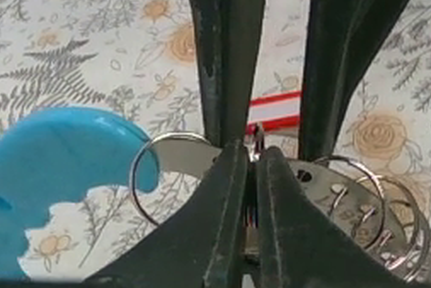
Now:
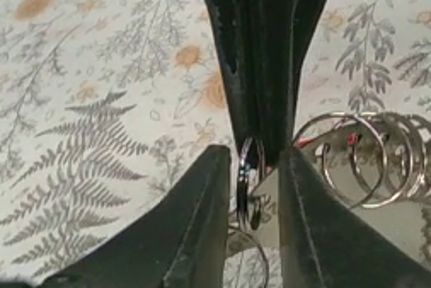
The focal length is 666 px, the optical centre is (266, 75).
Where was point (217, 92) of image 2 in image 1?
[182, 46]
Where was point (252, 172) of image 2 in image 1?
moved
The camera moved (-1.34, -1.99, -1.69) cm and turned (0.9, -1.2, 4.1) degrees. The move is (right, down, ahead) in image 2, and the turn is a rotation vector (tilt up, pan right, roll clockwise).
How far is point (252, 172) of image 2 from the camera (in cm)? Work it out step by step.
In image 1: it moved, so can't triangulate
Depth by eye ≈ 15.7 cm
